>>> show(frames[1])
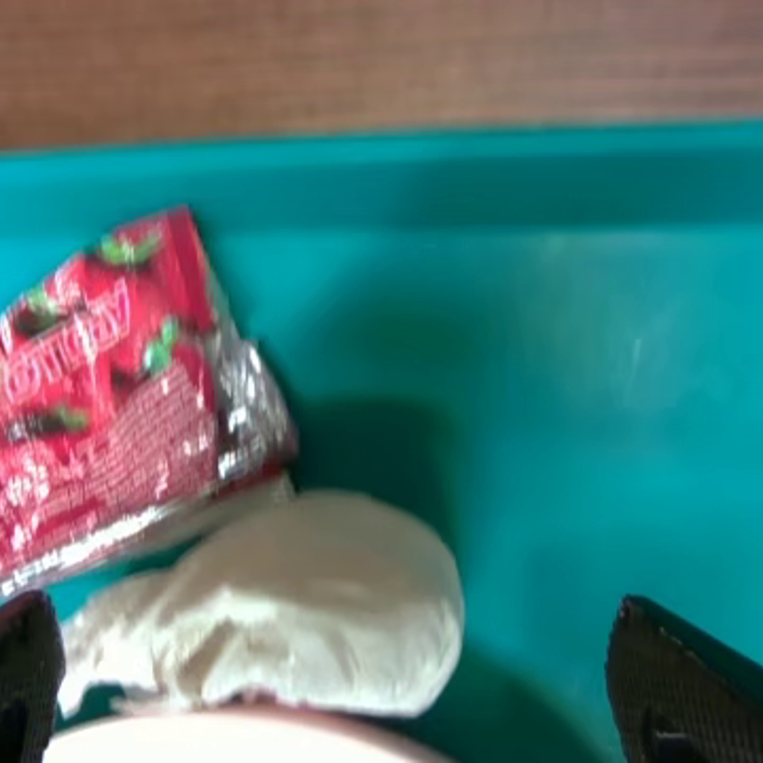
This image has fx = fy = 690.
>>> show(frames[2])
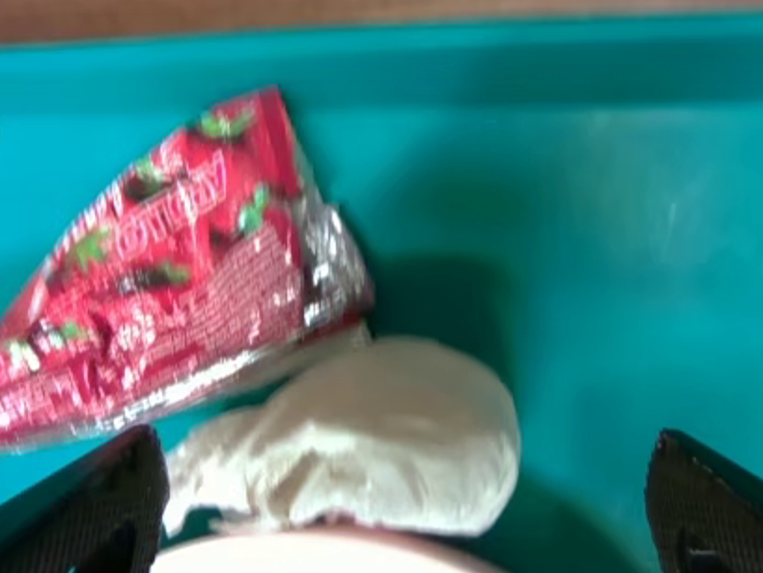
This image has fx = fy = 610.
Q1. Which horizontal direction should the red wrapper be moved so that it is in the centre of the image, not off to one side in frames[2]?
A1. right

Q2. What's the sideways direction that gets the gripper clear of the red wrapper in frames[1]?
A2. right

